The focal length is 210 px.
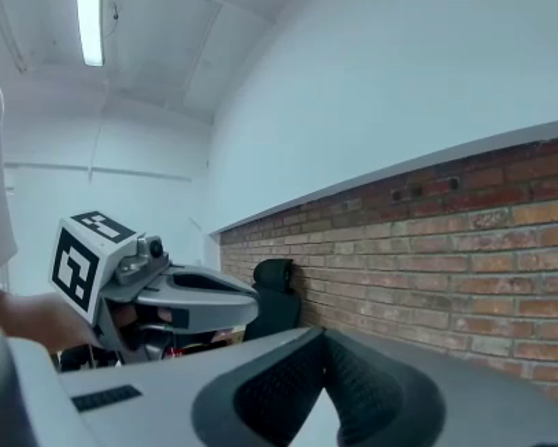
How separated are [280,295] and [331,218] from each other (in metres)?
0.448

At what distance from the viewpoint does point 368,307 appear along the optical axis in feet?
2.205

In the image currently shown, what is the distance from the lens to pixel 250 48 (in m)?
1.648

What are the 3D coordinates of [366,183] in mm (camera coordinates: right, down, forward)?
(291, -141, 650)

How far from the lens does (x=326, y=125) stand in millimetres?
719

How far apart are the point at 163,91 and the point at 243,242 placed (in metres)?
2.002

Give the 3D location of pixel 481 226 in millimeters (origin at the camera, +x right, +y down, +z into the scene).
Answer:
(509, 4, 366)

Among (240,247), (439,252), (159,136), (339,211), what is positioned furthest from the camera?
(159,136)

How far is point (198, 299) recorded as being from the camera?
5.93 inches

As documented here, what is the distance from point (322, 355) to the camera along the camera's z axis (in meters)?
0.096

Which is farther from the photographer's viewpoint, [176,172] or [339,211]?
[176,172]

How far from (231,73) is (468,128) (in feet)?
7.605

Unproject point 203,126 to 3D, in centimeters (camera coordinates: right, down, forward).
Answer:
(-100.1, -121.9, 258.6)

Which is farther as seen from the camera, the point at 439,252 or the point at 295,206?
the point at 295,206

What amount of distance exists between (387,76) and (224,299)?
2.300ft

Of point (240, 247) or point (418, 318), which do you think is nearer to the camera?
point (418, 318)

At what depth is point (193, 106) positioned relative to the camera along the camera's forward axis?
244.0cm

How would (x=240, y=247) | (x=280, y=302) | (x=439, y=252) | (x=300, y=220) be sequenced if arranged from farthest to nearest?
(x=240, y=247), (x=300, y=220), (x=280, y=302), (x=439, y=252)

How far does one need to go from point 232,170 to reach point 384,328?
4.933ft

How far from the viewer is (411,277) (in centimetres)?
53.4

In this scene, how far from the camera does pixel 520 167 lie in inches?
10.92

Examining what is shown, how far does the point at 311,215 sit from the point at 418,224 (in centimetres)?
53.1

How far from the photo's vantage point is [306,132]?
830mm
